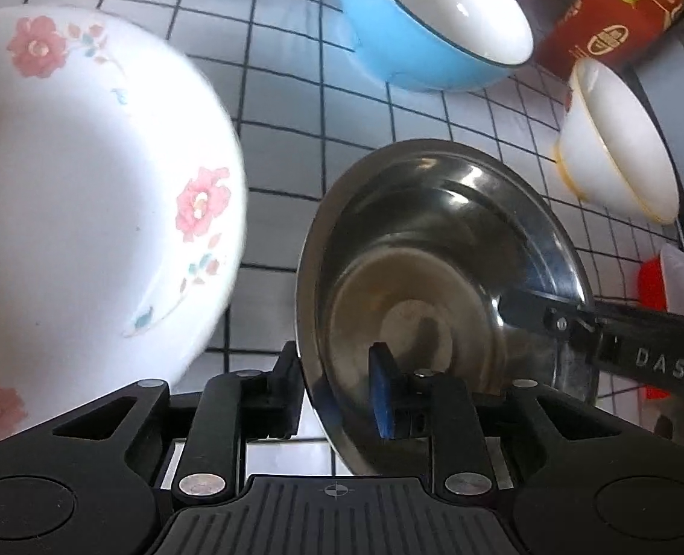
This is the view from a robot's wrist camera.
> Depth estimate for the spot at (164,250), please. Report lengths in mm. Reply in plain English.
173mm from the camera.
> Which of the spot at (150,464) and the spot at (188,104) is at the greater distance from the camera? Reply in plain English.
The spot at (188,104) lies farther out.
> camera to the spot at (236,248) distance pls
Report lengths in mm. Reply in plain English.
159mm or so.
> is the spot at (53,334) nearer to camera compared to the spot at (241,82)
yes
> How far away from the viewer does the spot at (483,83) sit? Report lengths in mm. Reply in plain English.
Close to 245mm.
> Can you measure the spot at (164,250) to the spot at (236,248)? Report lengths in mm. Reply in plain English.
Around 37mm, point to point.
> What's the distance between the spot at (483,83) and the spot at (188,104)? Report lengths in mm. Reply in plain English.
They're about 175mm apart.
